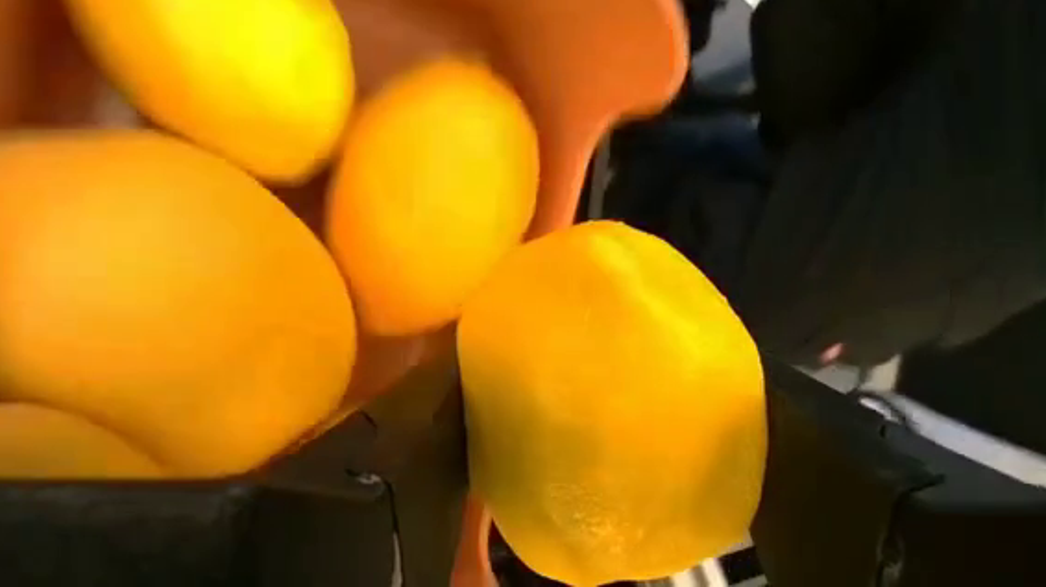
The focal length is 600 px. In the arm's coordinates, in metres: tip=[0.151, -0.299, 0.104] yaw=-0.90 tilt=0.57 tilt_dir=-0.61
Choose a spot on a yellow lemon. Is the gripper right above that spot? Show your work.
Yellow lemon: pixel (614, 407)
Going straight down, the gripper lands at: (450, 298)
Error right in the image ~ -0.013 m (measured in the arm's xy plane; from this camera angle, the point appears right of the landing spot)
Error up in the image ~ 0.006 m (measured in the arm's xy plane; from this camera angle, the point appears below the landing spot)
Image right, in the arm's axes = (cos(yaw), sin(yaw)) = (cos(-0.90), sin(-0.90)) = (0.622, -0.783)
Image up, in the arm's axes = (-sin(yaw), cos(yaw)) = (0.783, 0.622)
Move = error right * image right + error up * image up = -0.013 * (0.622, -0.783) + 0.006 * (0.783, 0.622) = (-0.003, 0.014) m
Target = tip + move = (0.151, -0.299) + (-0.003, 0.014) = (0.148, -0.285) m
Distance to move = sqrt((-0.003)**2 + 0.014**2) = 0.014 m
Lined up (within 0.02 m)? 0.014 < 0.02, so yes
